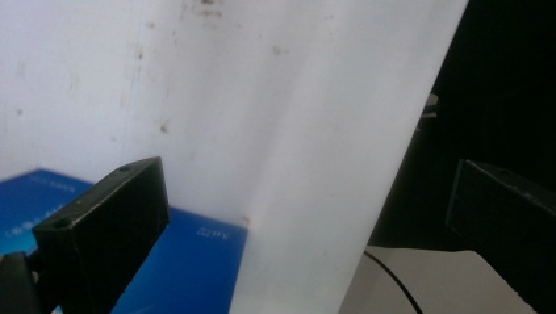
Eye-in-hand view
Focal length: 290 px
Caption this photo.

A gripper's black jaws frame a stained white surface and a flat blue item with pale printing.

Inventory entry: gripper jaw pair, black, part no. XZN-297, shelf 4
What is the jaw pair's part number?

The part number of the jaw pair is XZN-297.

How far away does the point at (296, 132) sit from the point where this was shot?

~30.3 centimetres

What's the distance to the point at (197, 262) from the camera position?

~25.5 centimetres

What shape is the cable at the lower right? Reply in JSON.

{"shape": "curved line"}

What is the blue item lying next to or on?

A marked white surface

